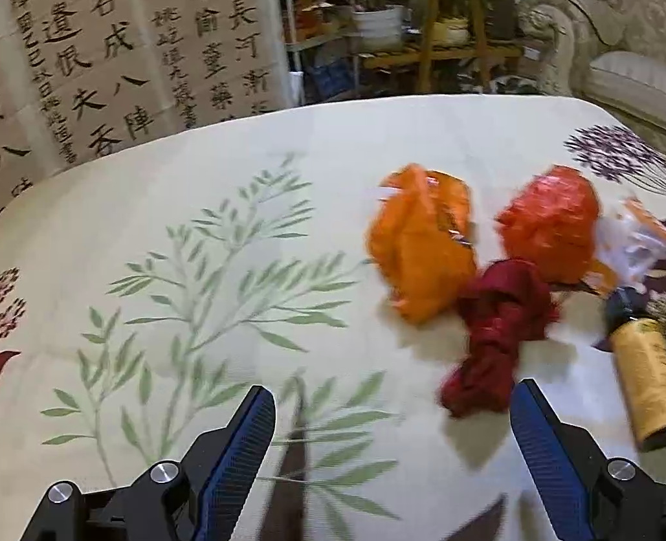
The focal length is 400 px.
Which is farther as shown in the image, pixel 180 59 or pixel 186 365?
pixel 180 59

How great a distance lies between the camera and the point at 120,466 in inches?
5.54

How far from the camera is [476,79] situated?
1163mm

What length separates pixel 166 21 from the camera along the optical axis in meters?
0.700

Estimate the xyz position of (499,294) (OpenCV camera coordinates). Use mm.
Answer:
(66, 9, 147)

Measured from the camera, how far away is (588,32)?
107.4 centimetres

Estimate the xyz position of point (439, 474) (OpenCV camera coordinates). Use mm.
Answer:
(36, 72, 123)

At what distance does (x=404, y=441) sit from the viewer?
0.135 metres

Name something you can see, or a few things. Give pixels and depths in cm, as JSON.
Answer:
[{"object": "orange bag", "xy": [422, 251], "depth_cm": 15.8}, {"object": "crumpled red bag", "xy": [552, 225], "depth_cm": 15.6}, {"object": "dark red cloth knot", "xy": [494, 348], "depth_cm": 13.4}]

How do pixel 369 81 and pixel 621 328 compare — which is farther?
pixel 369 81

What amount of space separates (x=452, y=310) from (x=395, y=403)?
0.053 m

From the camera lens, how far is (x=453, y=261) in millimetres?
158

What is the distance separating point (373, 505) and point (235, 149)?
12.31 inches

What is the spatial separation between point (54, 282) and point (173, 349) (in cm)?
15.1

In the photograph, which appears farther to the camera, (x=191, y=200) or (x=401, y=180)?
(x=191, y=200)

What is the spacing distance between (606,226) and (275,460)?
0.651ft

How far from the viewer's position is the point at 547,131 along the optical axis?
0.975ft

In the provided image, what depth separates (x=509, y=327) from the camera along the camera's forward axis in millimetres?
141
